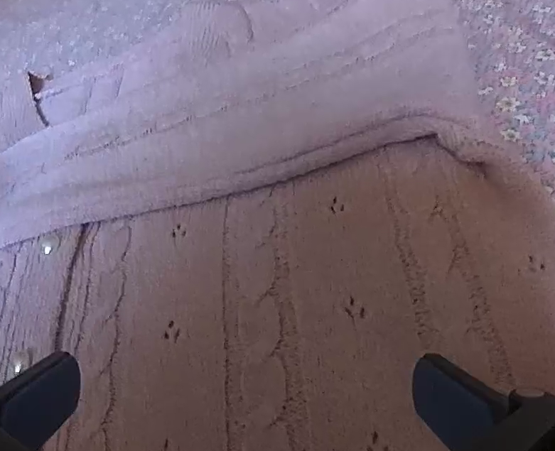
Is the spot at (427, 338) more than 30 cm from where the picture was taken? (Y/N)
N

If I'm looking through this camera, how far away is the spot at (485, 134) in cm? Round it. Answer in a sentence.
In this image, the depth of the spot at (485, 134) is roughly 21 cm.

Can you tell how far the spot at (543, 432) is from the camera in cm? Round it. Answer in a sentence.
The spot at (543, 432) sits 7 cm from the camera.

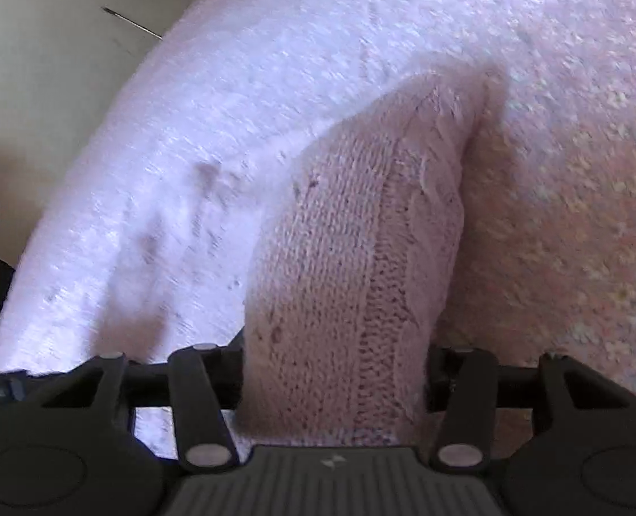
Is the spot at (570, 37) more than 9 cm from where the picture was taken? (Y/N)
Y

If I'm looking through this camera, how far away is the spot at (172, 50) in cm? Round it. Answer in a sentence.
In this image, the depth of the spot at (172, 50) is roughly 77 cm.

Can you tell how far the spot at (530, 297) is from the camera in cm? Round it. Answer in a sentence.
The spot at (530, 297) sits 16 cm from the camera.

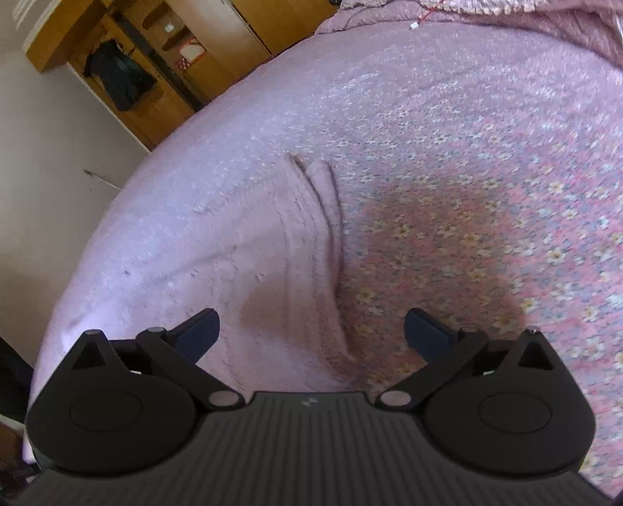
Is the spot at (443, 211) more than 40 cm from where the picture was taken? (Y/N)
N

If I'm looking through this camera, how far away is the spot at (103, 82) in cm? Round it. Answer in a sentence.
In this image, the depth of the spot at (103, 82) is roughly 217 cm.

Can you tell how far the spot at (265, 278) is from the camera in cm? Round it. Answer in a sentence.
The spot at (265, 278) sits 25 cm from the camera.

